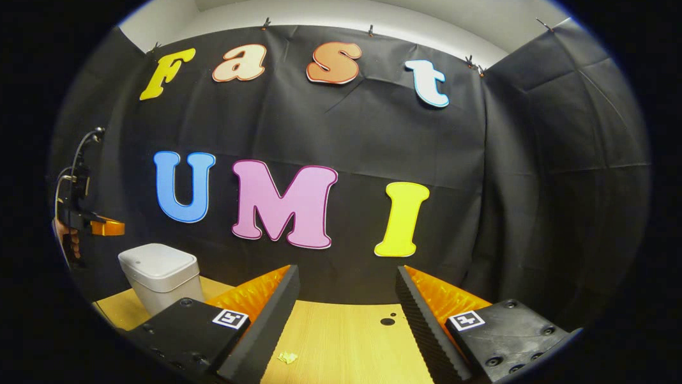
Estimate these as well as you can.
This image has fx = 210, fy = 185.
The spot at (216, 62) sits 21.7 inches from the camera.
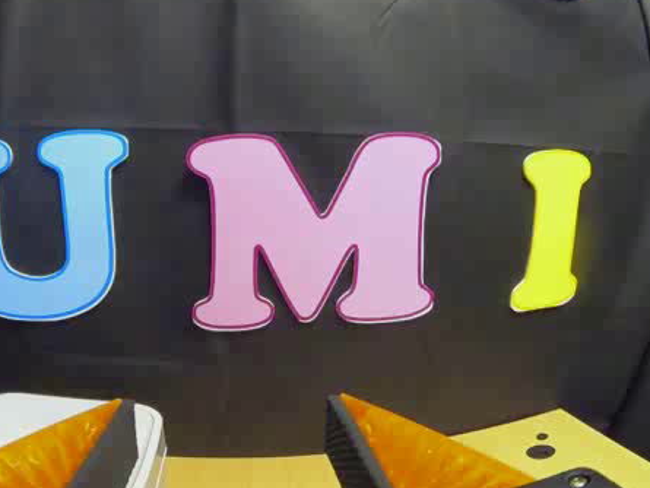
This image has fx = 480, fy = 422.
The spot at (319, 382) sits 28.3 inches from the camera.
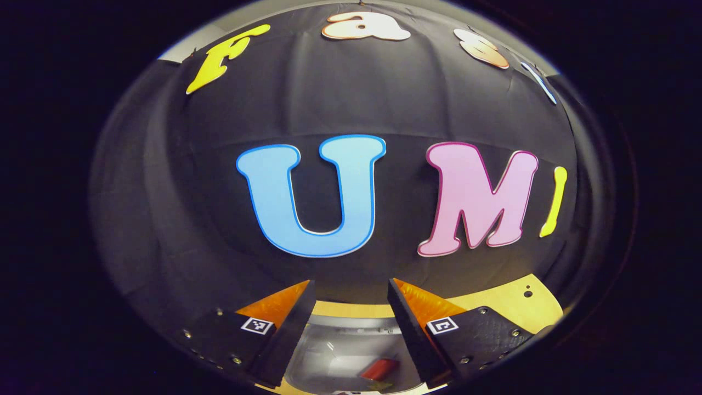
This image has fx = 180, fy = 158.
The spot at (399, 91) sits 11.6 inches from the camera.
